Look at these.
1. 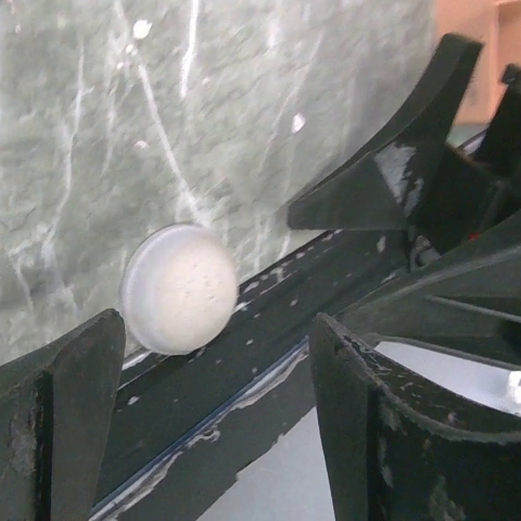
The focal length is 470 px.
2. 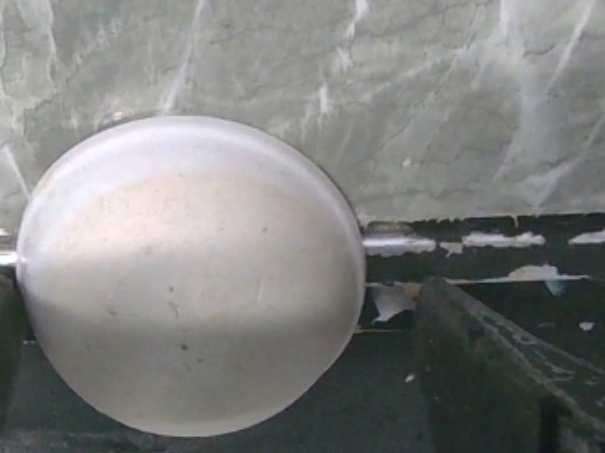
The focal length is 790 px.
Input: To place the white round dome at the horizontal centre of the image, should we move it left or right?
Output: right
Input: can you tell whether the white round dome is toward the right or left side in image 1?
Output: left
